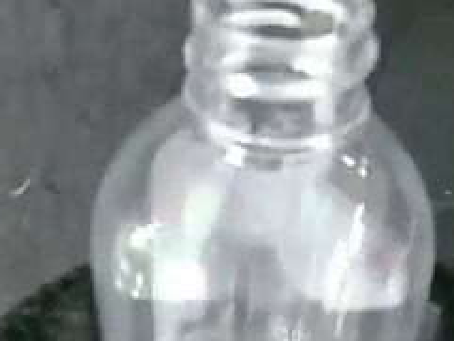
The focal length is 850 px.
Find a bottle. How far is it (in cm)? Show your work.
Pixel: (264, 223)
Edges: (97, 304), (424, 304)
Span in pixels = 424 − 97 = 327 px
Physical span ≈ 4.6 cm
Distance = focal length × physical span ÷ span in pixels = 850 × 4.6 ÷ 327 = 12.0 cm
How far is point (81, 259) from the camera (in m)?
0.141
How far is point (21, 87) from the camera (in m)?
0.121
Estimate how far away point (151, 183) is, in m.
0.116
